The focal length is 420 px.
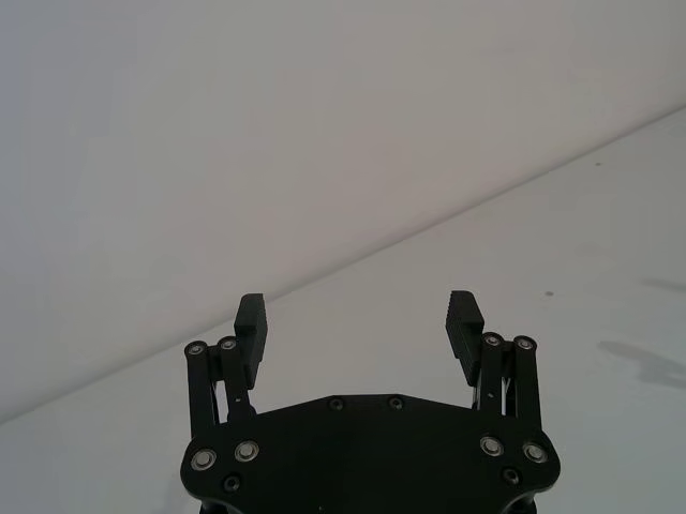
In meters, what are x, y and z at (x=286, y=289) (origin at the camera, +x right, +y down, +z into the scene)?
(-0.054, 0.030, 0.416)

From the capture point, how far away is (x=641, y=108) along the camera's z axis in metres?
0.54

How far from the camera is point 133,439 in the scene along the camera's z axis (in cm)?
29.2

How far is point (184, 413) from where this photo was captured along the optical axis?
12.11 inches

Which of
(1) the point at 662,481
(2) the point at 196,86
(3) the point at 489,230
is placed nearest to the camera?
(1) the point at 662,481

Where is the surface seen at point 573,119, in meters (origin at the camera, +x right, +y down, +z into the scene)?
(0.276, -0.166, 0.497)

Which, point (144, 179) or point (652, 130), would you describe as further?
point (652, 130)

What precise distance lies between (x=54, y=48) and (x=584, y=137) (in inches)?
21.49

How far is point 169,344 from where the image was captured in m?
0.38

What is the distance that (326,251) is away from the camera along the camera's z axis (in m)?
0.42

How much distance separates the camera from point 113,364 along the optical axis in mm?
364

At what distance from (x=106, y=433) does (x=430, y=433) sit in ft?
0.95

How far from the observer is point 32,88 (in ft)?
0.85

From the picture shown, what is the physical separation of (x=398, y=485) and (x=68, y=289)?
322 mm

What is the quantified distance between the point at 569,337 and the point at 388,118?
0.776 ft

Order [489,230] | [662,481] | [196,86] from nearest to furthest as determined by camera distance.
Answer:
[662,481]
[196,86]
[489,230]

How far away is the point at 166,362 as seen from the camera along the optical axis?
357mm

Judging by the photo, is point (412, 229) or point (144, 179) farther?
point (412, 229)

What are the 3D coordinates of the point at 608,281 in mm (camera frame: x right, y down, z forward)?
(205, 17, 322)

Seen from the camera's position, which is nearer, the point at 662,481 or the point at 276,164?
the point at 662,481

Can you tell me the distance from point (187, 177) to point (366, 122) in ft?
0.53

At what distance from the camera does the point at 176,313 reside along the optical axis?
0.37 meters

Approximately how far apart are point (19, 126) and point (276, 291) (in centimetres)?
23.4
